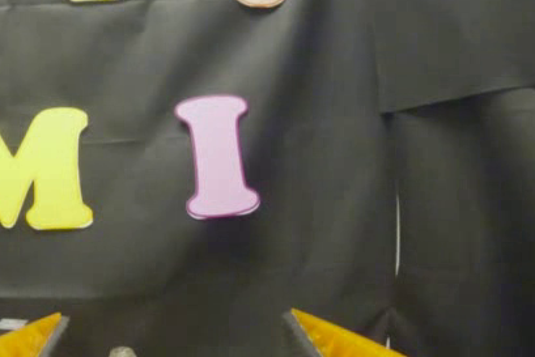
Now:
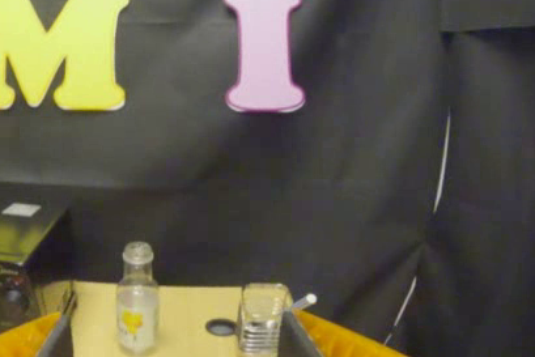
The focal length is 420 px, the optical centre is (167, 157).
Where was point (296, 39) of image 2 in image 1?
[246, 143]
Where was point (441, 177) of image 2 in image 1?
[397, 249]
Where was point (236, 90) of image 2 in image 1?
[195, 200]
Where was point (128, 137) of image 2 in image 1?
[100, 251]
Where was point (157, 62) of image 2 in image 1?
[119, 180]
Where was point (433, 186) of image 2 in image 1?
[391, 258]
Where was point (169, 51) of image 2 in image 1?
[130, 169]
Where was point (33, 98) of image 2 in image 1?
[6, 220]
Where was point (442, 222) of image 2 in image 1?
[404, 288]
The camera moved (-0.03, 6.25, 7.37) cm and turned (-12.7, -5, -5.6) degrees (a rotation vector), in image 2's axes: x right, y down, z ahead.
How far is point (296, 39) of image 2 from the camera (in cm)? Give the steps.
Same point in image 1: (246, 143)
Lens distortion: too large to triangulate
Depth: about 82.6 cm
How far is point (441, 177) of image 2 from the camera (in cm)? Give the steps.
Same point in image 1: (397, 249)
Lens distortion: too large to triangulate
Depth: about 85.2 cm
